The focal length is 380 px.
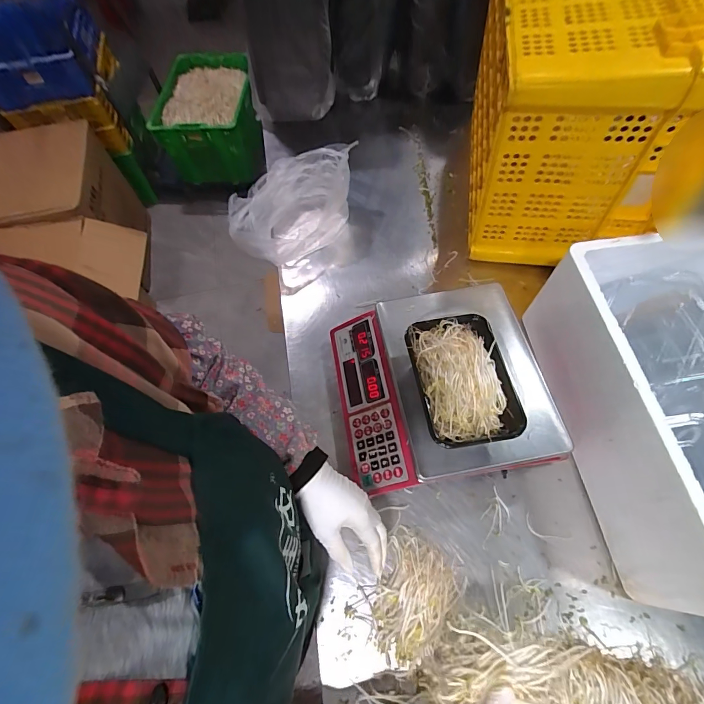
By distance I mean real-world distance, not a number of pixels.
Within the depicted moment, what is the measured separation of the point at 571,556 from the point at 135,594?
1.899 ft

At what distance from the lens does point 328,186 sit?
0.863 meters

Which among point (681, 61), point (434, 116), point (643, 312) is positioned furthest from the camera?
point (434, 116)

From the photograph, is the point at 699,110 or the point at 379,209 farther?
the point at 379,209

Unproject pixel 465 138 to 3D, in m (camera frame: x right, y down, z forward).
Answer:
(0.308, -0.580, 1.029)

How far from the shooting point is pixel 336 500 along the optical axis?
1.448 ft

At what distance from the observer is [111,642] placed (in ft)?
0.686

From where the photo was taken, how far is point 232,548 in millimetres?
288

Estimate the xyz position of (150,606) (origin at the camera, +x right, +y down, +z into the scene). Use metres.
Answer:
(-0.126, 0.160, 0.237)

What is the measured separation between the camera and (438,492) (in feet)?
1.979

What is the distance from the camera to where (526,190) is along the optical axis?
0.659 m

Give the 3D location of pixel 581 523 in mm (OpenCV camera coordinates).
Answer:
(350, 262, 576)

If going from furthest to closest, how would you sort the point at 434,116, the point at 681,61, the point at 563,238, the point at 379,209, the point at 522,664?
1. the point at 434,116
2. the point at 379,209
3. the point at 563,238
4. the point at 681,61
5. the point at 522,664

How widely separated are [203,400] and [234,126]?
174.0 cm

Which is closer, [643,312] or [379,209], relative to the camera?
[643,312]

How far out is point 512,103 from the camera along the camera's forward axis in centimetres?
52.8

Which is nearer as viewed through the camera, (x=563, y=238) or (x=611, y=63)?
(x=611, y=63)

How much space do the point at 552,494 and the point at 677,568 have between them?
177mm

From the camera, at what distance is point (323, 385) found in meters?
0.696

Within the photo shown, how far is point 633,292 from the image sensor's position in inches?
25.58

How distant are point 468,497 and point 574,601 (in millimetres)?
188

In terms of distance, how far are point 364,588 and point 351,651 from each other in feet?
0.246

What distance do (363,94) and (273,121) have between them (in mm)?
261
